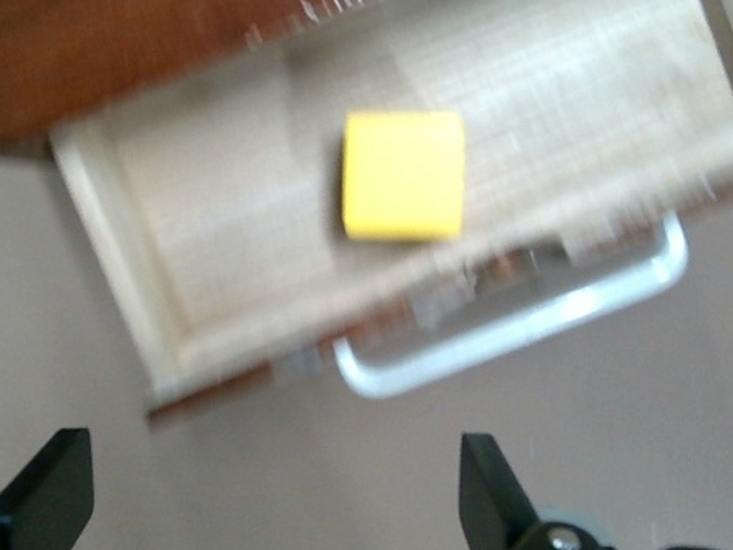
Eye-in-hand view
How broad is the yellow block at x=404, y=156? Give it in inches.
About 2 inches.
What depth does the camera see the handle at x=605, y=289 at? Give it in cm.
Roughly 34 centimetres.
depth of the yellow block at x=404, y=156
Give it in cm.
Its depth is about 28 centimetres.
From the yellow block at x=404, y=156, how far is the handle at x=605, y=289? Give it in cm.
That's roughly 15 centimetres.
